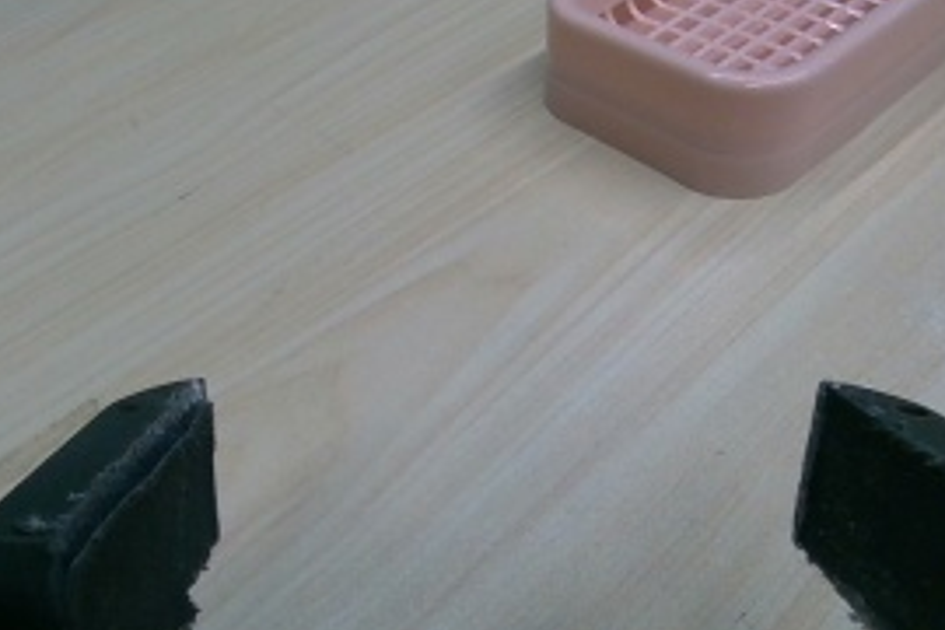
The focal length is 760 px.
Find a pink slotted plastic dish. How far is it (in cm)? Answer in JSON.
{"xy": [691, 75], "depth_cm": 19.0}
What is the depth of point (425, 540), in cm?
16.0
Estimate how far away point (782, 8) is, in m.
0.237
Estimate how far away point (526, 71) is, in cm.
25.6
